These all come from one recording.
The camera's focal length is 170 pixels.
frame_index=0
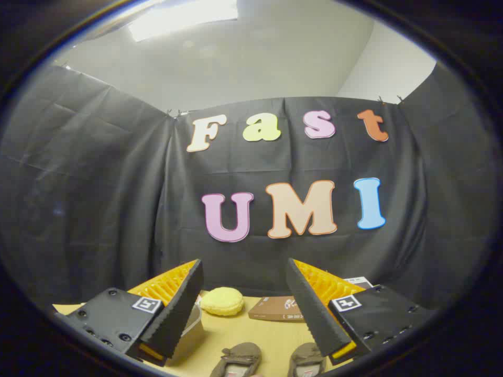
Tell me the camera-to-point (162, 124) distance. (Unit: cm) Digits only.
110.9
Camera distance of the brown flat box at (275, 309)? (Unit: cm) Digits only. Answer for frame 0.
46.0
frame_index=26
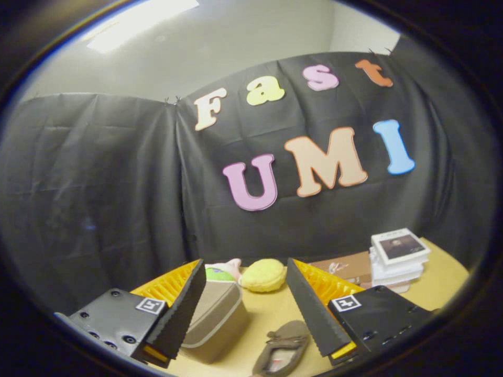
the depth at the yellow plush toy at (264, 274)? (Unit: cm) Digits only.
50.3
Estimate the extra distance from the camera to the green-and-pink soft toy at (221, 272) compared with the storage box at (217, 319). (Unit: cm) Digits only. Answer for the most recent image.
30.9
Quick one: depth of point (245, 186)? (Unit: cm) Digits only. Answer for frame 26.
94.6
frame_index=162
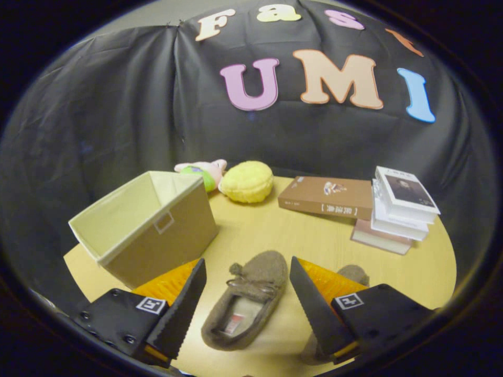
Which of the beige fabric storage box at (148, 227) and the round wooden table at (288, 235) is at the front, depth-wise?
beige fabric storage box
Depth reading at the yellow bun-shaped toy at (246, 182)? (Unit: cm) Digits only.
48.0
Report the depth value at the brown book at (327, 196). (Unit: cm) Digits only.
42.8
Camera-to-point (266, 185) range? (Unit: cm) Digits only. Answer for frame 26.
89.3
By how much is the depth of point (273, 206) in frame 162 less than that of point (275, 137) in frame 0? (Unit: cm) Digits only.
49.2
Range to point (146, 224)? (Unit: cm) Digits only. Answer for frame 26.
80.8
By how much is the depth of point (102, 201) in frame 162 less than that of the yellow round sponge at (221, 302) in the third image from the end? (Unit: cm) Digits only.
19.3
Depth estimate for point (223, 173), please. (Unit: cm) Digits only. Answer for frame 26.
100.9
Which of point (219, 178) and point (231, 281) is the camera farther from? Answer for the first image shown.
point (219, 178)
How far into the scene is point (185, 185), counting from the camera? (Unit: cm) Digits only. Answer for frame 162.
35.6
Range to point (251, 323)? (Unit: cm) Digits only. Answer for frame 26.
33.2
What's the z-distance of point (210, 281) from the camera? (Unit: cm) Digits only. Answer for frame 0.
84.1
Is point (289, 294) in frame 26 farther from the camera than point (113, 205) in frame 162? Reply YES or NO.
YES.
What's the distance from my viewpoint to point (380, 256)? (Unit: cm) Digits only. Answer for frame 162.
27.7
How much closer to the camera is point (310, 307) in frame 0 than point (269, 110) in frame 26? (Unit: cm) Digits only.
80.3
